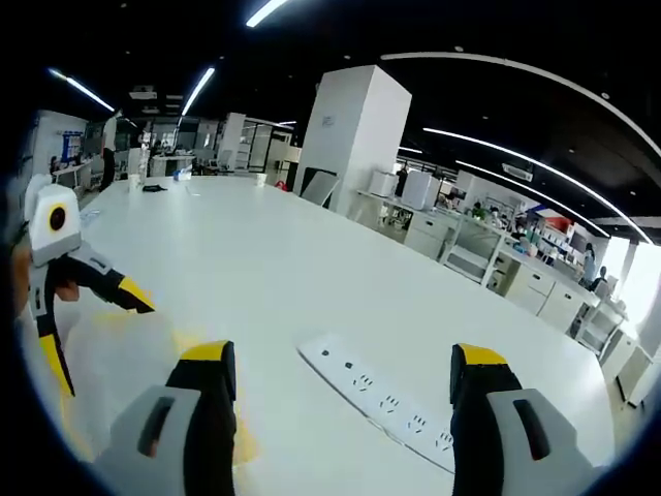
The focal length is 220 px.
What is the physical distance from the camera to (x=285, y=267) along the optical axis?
17.59 inches

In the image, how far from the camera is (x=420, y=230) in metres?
2.092

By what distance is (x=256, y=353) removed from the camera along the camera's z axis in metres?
0.229

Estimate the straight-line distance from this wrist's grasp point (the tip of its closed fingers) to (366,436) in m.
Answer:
0.134

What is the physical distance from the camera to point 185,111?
4.538 metres

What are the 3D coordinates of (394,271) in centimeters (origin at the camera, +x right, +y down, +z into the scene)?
(13.3, 4.9, 55.9)

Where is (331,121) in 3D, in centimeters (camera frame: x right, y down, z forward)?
(-17.5, -185.2, 267.2)

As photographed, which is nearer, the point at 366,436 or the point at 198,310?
the point at 366,436

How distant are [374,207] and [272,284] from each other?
308.1 cm

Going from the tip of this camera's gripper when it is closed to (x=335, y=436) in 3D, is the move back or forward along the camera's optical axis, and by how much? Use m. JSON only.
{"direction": "forward", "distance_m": 0.028}

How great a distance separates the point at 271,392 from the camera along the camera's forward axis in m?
0.187

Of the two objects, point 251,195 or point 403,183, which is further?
point 403,183

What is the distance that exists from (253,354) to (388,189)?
252.3cm

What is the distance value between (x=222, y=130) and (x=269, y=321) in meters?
7.941

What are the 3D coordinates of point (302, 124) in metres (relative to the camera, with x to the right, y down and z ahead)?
(-0.686, -2.129, 3.123)

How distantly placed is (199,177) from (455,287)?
1.702 meters

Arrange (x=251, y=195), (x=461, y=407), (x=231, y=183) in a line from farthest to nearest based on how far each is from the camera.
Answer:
1. (x=231, y=183)
2. (x=251, y=195)
3. (x=461, y=407)

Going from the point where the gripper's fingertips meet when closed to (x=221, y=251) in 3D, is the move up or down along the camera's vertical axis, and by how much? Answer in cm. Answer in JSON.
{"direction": "up", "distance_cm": 5.8}

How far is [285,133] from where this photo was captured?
19.579ft

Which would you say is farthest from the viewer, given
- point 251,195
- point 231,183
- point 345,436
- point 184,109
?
point 184,109

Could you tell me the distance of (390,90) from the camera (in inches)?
98.03

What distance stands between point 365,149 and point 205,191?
2.295 meters

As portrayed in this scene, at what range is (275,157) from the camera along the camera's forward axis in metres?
6.180

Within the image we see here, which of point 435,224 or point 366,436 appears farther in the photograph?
point 435,224

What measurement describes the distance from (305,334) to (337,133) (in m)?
2.916

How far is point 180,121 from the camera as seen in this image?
4.626 meters

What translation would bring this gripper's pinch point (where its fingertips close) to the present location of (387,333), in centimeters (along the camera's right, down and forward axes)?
(6.0, 7.3, 19.9)
